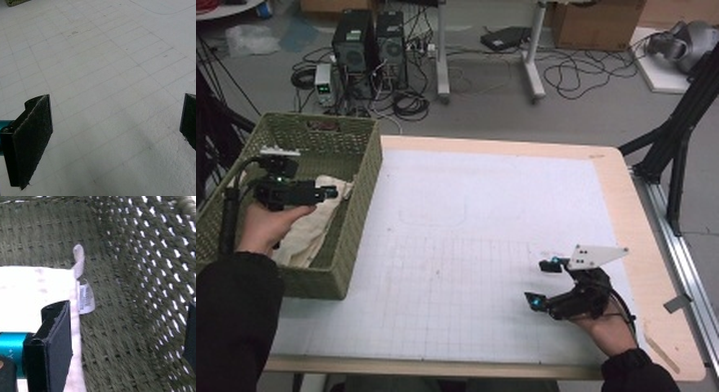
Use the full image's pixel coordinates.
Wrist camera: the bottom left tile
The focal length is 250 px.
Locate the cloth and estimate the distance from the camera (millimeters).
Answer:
(27, 303), 200 millimeters

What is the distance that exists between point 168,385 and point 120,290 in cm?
9.8

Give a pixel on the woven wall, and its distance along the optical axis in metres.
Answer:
(160, 285), 0.185 metres

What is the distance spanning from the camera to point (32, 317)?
19.6cm

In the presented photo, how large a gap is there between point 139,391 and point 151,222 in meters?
0.131

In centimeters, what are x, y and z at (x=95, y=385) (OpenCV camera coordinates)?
(-0.2, 7.3, 19.7)

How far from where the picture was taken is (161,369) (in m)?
0.208

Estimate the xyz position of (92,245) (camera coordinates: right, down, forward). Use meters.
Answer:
(-0.006, -0.050, 0.266)

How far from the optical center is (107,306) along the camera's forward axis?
23.6 cm

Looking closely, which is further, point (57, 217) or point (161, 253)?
point (57, 217)

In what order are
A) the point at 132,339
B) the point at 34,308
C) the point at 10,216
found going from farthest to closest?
the point at 10,216 > the point at 132,339 > the point at 34,308

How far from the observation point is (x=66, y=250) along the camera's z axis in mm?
257

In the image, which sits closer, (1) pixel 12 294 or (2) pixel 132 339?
(1) pixel 12 294

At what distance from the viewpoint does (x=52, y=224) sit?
0.271m

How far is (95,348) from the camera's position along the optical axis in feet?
0.698

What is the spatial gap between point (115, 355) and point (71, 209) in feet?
0.551

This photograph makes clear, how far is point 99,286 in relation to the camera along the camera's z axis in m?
0.246

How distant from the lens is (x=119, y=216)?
0.227 meters

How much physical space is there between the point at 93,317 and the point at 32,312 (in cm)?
5.6
